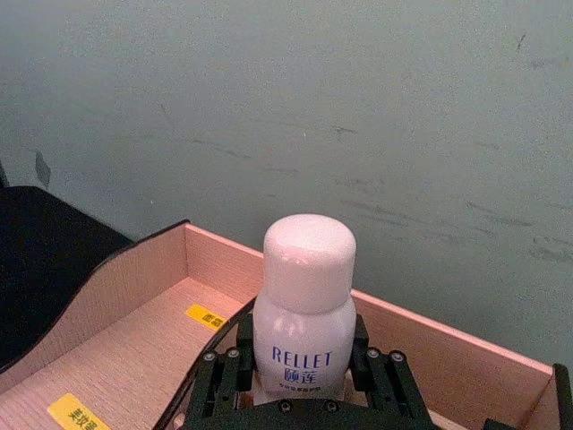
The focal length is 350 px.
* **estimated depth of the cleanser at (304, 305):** 120 millimetres.
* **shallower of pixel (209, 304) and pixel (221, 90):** Pixel (209, 304).
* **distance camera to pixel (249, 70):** 314 millimetres.
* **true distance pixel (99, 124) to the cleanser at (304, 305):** 484 millimetres.
